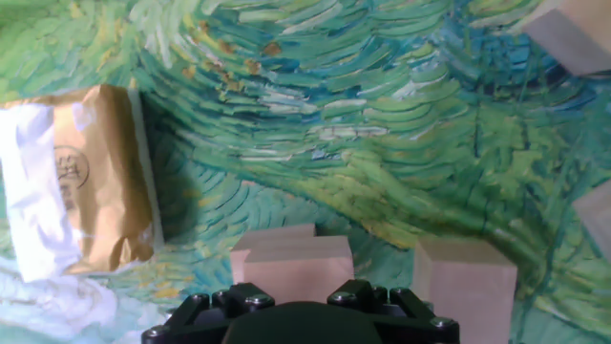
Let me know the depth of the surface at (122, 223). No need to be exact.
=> 31 cm, roughly.
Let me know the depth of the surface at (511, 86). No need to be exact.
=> 34 cm, roughly.
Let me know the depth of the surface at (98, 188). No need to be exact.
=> 31 cm, roughly.
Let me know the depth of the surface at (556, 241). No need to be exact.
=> 35 cm, roughly.
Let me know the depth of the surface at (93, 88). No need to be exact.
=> 30 cm, roughly.
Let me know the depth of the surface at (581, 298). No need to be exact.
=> 35 cm, roughly.
